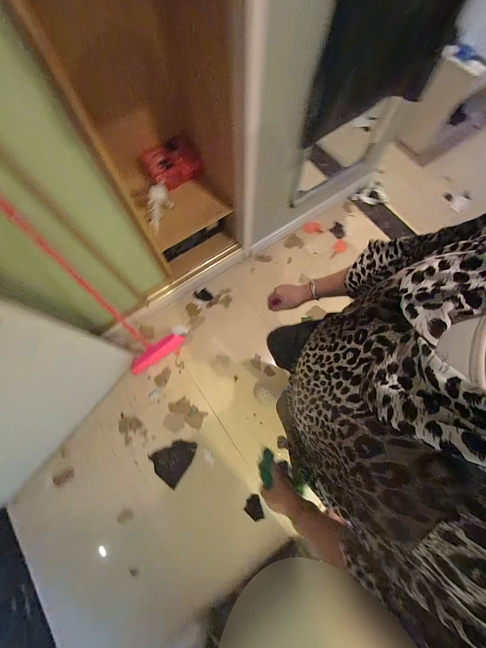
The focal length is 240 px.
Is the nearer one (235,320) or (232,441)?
(232,441)

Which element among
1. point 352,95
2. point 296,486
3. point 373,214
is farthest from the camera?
point 373,214

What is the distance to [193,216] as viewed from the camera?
4.276 ft

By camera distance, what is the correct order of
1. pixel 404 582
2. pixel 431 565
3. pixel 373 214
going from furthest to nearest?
pixel 373 214 > pixel 404 582 > pixel 431 565

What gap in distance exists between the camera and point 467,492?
14.7 centimetres

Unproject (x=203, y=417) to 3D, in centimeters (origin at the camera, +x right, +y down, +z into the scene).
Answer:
(-21.8, 51.2, 131.9)

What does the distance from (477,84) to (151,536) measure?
130.86 inches

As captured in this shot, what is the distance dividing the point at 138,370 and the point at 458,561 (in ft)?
4.683

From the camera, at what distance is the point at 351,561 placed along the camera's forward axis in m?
0.302

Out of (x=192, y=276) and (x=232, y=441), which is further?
(x=192, y=276)

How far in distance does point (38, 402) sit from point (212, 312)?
3.224ft

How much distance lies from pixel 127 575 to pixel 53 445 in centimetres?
72.5

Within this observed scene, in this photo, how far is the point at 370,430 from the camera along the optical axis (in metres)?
0.205

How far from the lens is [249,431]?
4.201ft

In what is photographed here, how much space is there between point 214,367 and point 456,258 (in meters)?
1.266

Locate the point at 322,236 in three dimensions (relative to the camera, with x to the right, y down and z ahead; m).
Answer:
(0.540, -0.594, 1.634)

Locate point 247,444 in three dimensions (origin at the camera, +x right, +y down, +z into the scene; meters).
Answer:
(0.023, 0.625, 1.249)

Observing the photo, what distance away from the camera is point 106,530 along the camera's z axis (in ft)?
3.997

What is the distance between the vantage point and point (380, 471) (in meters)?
0.192

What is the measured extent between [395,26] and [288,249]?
3.189 feet

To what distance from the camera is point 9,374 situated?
109.9 centimetres

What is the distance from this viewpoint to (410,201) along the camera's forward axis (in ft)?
5.788

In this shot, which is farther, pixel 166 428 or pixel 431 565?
pixel 166 428
